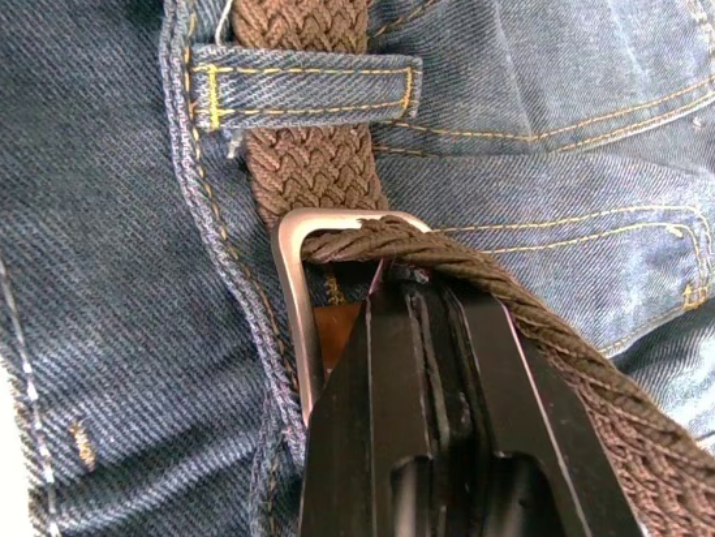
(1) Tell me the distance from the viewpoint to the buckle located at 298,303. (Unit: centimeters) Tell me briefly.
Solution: The buckle located at 298,303 lies at roughly 9.1 cm from the camera.
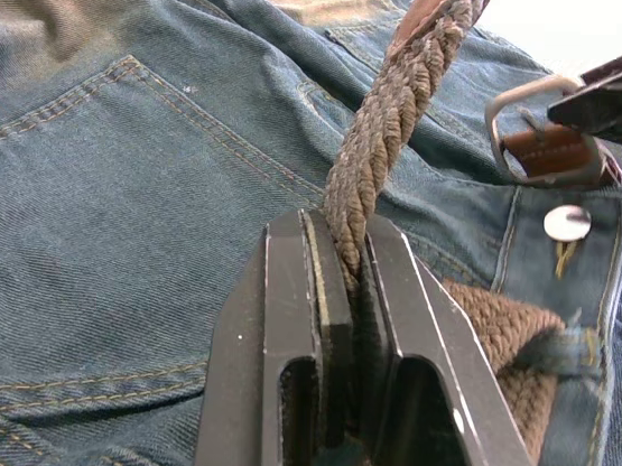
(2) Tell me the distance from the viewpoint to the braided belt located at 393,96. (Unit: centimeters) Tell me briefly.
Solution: The braided belt located at 393,96 lies at roughly 7.9 cm from the camera.
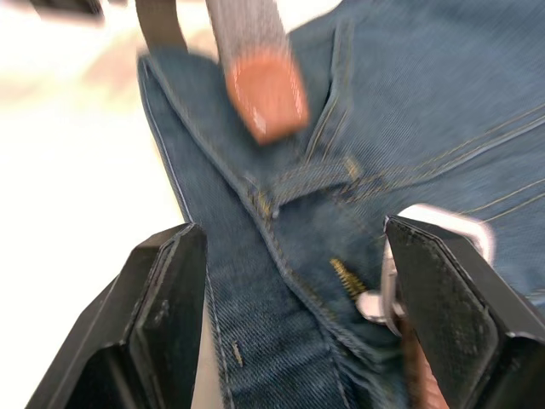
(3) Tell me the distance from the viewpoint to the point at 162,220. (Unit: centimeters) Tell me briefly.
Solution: The point at 162,220 lies at roughly 14.9 cm from the camera.
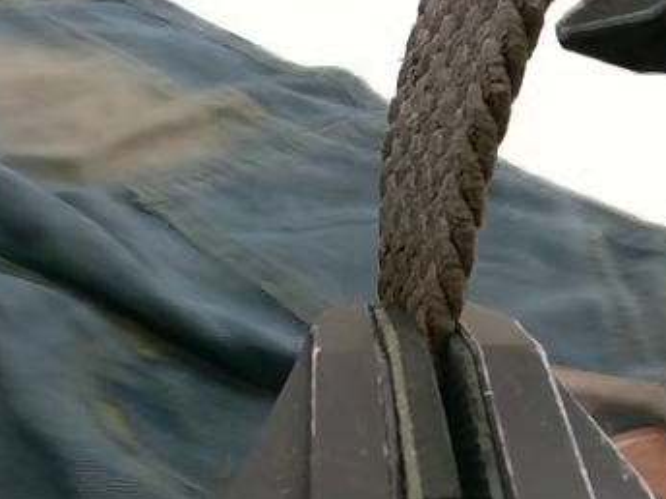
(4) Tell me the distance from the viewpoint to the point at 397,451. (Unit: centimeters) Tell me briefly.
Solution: The point at 397,451 lies at roughly 6.5 cm from the camera.
